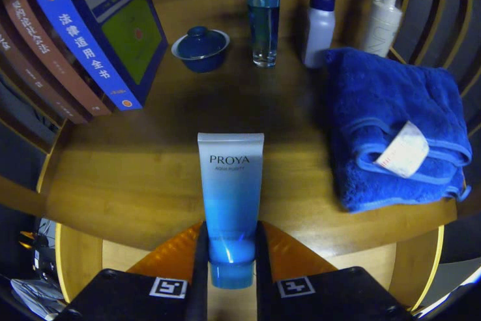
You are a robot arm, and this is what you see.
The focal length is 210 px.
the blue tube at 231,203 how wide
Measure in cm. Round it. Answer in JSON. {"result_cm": 3}
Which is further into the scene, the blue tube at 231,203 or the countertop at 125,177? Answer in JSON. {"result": "countertop"}
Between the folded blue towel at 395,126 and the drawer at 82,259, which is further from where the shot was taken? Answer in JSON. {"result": "drawer"}
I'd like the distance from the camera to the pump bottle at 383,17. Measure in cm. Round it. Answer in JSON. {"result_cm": 16}
